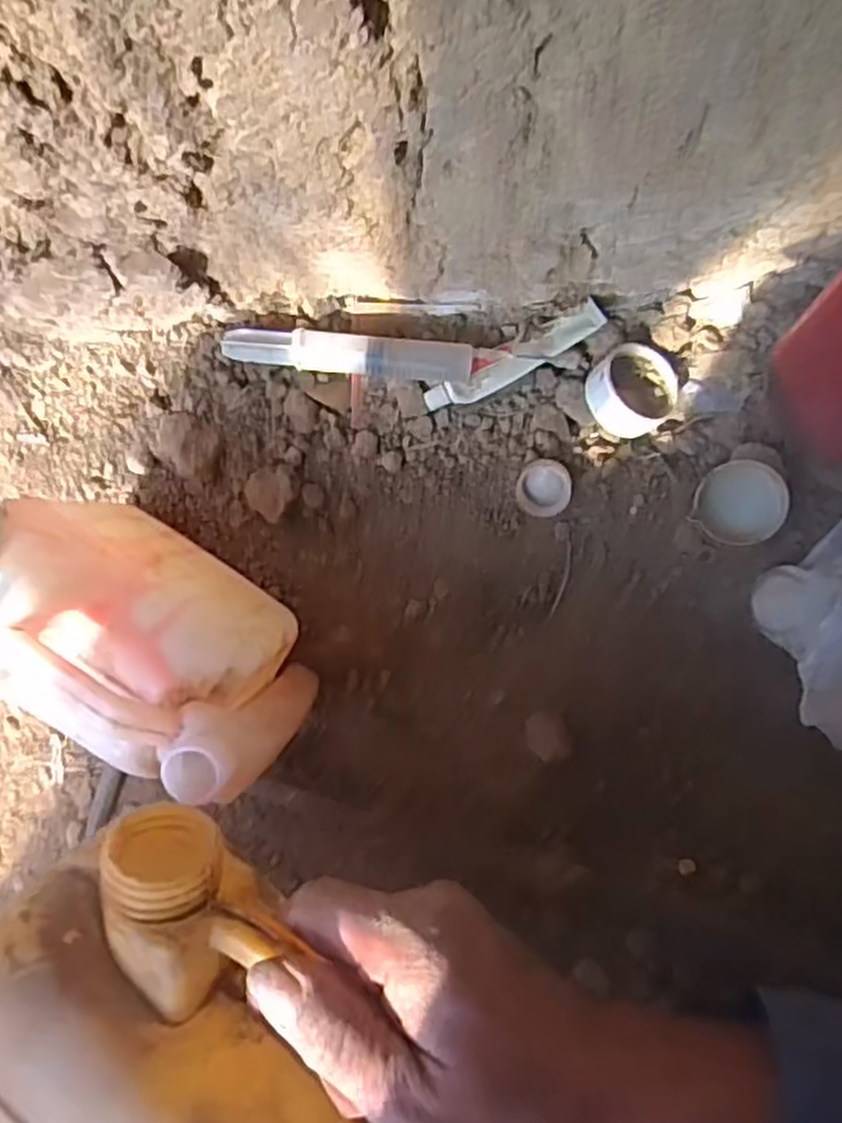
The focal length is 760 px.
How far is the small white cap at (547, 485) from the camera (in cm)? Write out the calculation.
Endpoints: (543, 459), (543, 518)
True span ≈ 3.5 cm
Span in the image = 518 - 459 = 59 px
Distance from the camera = focal length × true span / span in the image = 760 × 3.5 / 59 = 45.1 cm
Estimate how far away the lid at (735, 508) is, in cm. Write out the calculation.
Endpoints: (693, 502), (790, 502)
True span ≈ 5.4 cm
Span in the image = 790 - 693 = 97 px
Distance from the camera = focal length × true span / span in the image = 760 × 5.4 / 97 = 42.3 cm
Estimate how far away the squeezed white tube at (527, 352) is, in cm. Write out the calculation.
Endpoints: (428, 410), (603, 311)
True span ≈ 11.4 cm
Span in the image = √((603 - 428)² + (410 - 311)²) = 201 px
Distance from the camera = focal length × true span / span in the image = 760 × 11.4 / 201 = 43.1 cm
